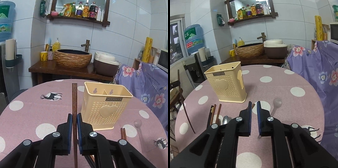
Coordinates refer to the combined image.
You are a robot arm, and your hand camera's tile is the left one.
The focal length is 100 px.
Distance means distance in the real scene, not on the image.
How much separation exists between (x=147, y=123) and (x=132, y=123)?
0.098 meters

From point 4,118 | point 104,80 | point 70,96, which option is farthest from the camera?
point 104,80

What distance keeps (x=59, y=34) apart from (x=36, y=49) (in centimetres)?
37.7

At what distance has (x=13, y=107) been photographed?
0.315 meters

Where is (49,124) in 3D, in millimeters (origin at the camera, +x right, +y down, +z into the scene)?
(-117, 140, 294)

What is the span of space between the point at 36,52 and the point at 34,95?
0.671 meters

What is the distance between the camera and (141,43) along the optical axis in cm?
115.7

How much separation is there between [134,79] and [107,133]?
0.702 metres

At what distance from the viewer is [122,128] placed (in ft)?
1.081

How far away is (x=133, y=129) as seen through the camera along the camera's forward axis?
0.330 m

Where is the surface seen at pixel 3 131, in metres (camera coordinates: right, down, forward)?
(-0.270, 0.155, 0.205)

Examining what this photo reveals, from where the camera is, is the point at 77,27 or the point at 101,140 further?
the point at 77,27

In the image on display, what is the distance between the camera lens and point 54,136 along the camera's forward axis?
71 millimetres

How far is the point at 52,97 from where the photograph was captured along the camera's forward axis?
0.437 meters

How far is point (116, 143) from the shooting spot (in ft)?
0.225

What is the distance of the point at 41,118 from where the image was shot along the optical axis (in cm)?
31.0

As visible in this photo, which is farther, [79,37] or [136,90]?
[79,37]
